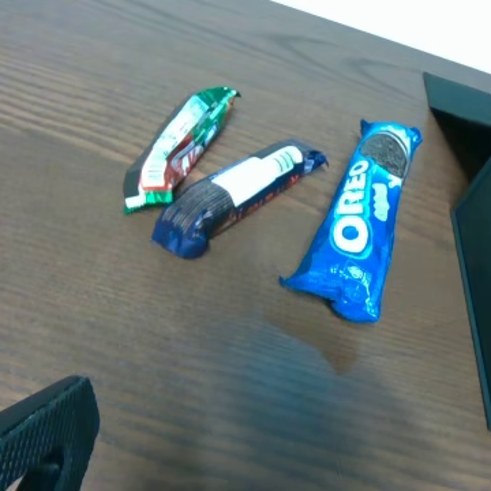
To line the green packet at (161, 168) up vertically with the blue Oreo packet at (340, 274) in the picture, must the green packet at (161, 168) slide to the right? Yes.
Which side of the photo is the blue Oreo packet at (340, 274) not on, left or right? Left.
